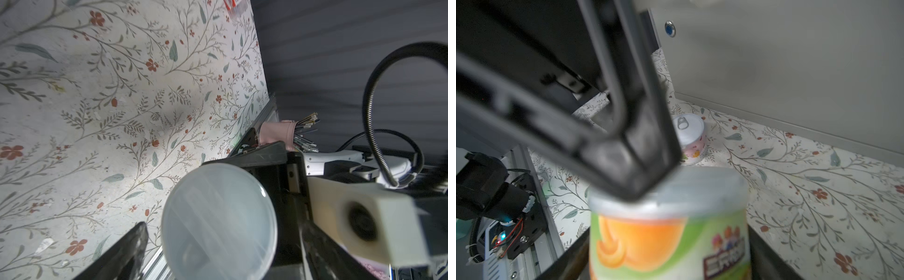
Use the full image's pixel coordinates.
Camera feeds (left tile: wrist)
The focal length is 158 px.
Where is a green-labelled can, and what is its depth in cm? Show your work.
Pixel: (218, 223)
Edges: (161, 221), (277, 221)
Apparent size = 277 − 161 = 116 px
Real size ≈ 7.3 cm
Distance = focal length × real size / apparent size = 158 × 7.3 / 116 = 9.9 cm
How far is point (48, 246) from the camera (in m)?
0.176
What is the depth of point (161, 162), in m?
0.275
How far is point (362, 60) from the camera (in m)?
0.436
